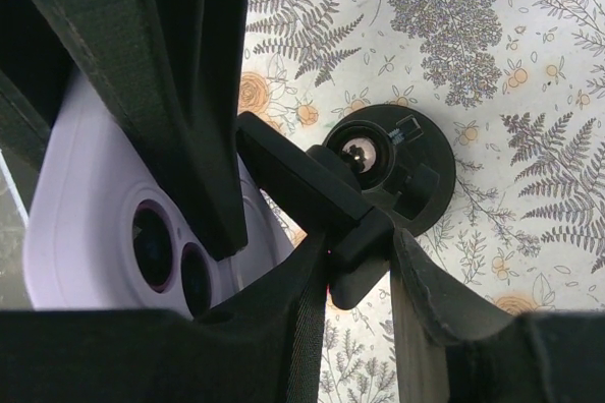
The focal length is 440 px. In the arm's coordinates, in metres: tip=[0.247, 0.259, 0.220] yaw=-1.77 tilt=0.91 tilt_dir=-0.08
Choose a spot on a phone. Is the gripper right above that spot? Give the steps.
Phone: pixel (114, 253)
Spot straight below the gripper: (360, 237)
Error right in the picture ~ -0.023 m
Error up in the picture ~ 0.006 m (as if seen from straight overhead; perspective puts the point's pixel below the landing spot)
Picture right, in the arm's axes = (cos(yaw), sin(yaw)) = (cos(-1.77), sin(-1.77)) = (-0.198, -0.980)
Picture up, in the arm's axes = (-sin(yaw), cos(yaw)) = (0.980, -0.198)
Move = error right * picture right + error up * picture up = -0.023 * (-0.198, -0.980) + 0.006 * (0.980, -0.198) = (0.010, 0.021) m
Target = tip + move = (0.247, 0.259) + (0.010, 0.021) = (0.257, 0.280) m
Distance to move = sqrt(0.010**2 + 0.021**2) = 0.023 m
Lined up (within 0.02 m)? 0.023 >= 0.02, so no
